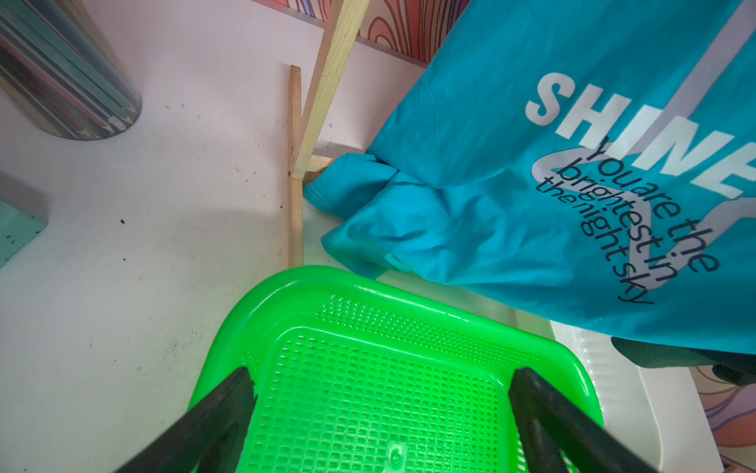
| Euclidean distance to the basket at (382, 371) from fingertips | 21.2 centimetres |
| gripper-frame up/down to the turquoise t-shirt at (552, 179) | up: 2.7 centimetres |
| the turquoise t-shirt L/R of the gripper | right |
| fingers to the turquoise t-shirt forward along the gripper's pointing direction | 14.7 centimetres |
